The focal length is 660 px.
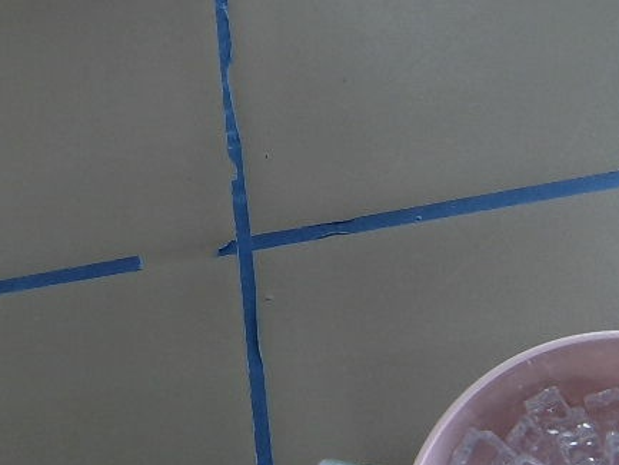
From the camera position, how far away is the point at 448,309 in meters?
0.401

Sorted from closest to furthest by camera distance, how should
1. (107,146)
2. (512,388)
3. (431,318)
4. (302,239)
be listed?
(512,388) < (431,318) < (302,239) < (107,146)

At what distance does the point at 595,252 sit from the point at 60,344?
343mm

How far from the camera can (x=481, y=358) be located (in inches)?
15.37

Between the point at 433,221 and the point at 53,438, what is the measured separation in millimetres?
279

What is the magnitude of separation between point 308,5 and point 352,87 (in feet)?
0.245

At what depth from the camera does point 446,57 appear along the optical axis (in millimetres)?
440

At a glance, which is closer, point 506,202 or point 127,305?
point 506,202

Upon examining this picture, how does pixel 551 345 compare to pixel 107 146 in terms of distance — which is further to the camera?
pixel 107 146

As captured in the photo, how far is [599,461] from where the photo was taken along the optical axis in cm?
32.9

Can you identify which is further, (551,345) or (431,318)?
(431,318)

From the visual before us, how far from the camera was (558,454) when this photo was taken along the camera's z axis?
33.4 centimetres

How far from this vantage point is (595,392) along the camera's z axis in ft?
1.110

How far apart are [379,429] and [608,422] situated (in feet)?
0.405

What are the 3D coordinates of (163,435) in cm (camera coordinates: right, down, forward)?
(-9.1, 12.6, 41.3)

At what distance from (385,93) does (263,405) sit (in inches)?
8.53

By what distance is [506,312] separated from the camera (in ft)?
1.293

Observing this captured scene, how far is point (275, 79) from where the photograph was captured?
0.459m

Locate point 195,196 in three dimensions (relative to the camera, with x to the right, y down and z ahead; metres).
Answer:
(-0.078, -0.024, 0.449)

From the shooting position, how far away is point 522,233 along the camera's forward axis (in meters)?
0.404

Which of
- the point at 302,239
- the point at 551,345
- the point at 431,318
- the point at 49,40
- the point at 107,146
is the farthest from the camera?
the point at 49,40

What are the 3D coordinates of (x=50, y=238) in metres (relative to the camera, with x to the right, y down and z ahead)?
(-0.181, 0.004, 0.461)

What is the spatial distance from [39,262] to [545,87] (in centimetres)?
35.9
